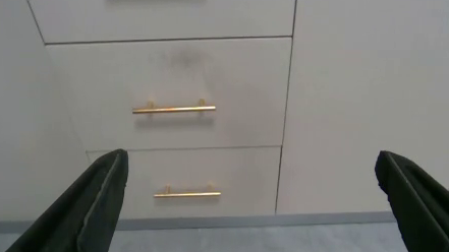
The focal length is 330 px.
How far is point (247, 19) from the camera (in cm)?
52.7
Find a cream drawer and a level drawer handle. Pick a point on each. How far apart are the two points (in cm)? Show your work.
Cream drawer: pixel (225, 71), depth ≈ 59.1 cm
Level drawer handle: pixel (198, 108), depth ≈ 63.1 cm
Gap across the image ≈ 7.8 cm
Depth gap = 63.1 - 59.1 = 4.0 cm
Straight-line distance = sqrt(gap across the image^2 + depth gap^2) = sqrt(7.8^2 + 4.0^2) = 8.8 cm
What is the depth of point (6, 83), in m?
0.585
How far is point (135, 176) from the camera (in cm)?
75.6
